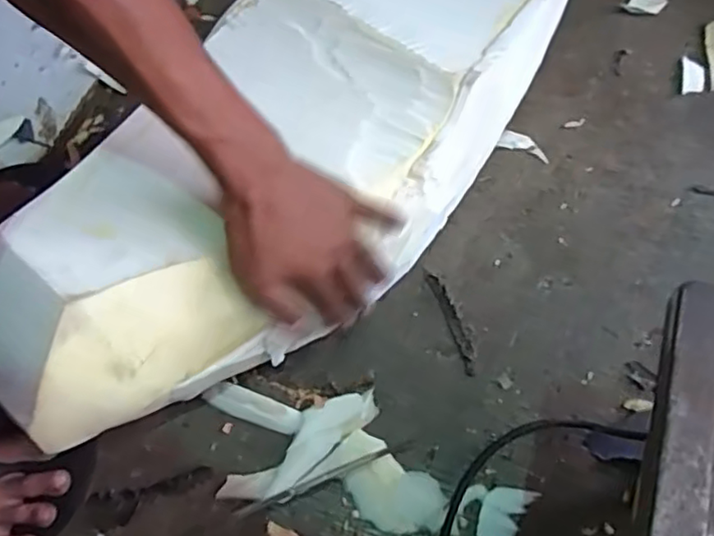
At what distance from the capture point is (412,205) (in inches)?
21.70

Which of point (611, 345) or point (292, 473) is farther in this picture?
point (611, 345)

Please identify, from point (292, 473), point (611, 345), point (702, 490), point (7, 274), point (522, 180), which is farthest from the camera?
point (522, 180)

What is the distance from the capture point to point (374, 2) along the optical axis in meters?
0.598

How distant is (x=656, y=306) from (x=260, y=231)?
37.6cm

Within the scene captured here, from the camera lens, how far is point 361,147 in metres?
0.546

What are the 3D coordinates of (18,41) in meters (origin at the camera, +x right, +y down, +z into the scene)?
(-0.403, -0.270, 0.709)

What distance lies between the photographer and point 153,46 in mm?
377

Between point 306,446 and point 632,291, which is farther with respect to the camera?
point 632,291

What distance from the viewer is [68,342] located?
1.351 feet

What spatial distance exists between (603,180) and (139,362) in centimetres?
48.4

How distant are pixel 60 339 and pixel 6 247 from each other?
0.267 feet

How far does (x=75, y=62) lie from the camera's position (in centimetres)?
70.4

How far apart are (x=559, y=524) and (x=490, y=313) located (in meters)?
0.179

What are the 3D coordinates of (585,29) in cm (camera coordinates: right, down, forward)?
(25.7, -27.2, 74.5)

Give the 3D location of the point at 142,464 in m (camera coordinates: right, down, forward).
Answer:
(-0.184, 0.168, 0.523)

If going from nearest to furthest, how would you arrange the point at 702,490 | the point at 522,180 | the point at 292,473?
the point at 702,490 → the point at 292,473 → the point at 522,180

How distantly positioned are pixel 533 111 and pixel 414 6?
181mm

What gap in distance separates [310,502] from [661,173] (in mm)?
468

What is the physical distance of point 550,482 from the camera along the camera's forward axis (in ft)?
1.722

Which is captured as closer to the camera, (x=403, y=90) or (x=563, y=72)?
(x=403, y=90)

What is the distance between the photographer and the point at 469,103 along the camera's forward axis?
1.868ft

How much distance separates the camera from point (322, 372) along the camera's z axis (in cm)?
56.5
